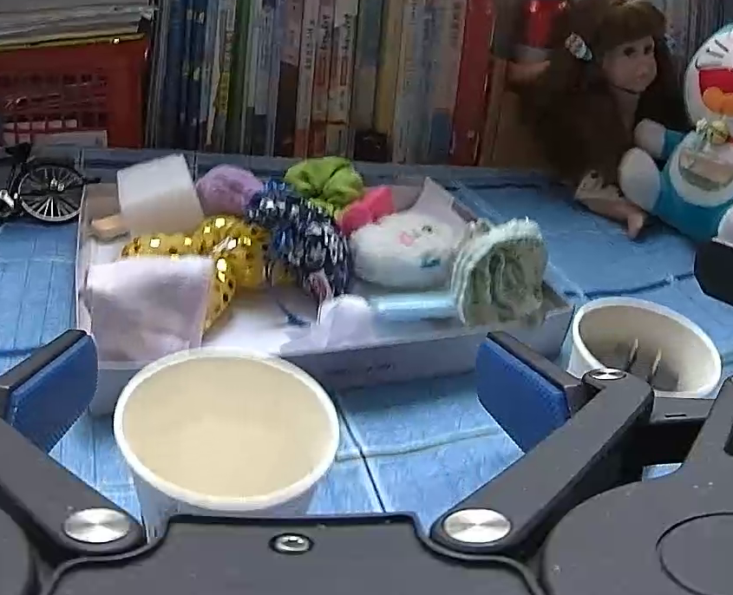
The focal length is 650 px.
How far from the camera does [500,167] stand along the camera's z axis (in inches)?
28.18

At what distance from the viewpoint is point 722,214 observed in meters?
0.542

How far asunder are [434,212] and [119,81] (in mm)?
302

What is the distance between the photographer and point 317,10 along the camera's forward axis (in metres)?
0.598

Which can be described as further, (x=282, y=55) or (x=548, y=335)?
(x=282, y=55)

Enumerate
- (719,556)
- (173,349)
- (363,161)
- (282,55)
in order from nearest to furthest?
(719,556), (173,349), (282,55), (363,161)

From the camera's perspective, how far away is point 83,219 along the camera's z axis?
0.430 meters

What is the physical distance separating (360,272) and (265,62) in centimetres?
28.0

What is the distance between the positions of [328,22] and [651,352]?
46.5 cm

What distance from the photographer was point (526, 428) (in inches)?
4.75

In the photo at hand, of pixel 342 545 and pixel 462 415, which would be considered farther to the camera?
pixel 462 415

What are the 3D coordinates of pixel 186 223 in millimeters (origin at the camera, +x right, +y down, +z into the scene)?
(-126, -51, 442)

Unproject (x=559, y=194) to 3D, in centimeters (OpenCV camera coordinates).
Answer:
(21.1, -10.5, 67.5)

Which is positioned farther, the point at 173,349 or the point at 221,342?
the point at 221,342

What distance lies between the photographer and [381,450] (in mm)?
330

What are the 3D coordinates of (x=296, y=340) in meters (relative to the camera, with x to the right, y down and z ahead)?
(-0.041, 0.026, 0.382)

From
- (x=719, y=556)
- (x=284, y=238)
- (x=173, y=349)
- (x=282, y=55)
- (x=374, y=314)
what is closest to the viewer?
(x=719, y=556)

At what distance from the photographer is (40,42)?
1.518 ft

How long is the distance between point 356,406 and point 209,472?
129 mm

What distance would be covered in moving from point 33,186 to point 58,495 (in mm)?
505

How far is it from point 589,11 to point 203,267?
50.0 cm

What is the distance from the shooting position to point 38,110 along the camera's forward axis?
0.510 m

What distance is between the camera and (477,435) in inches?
13.75
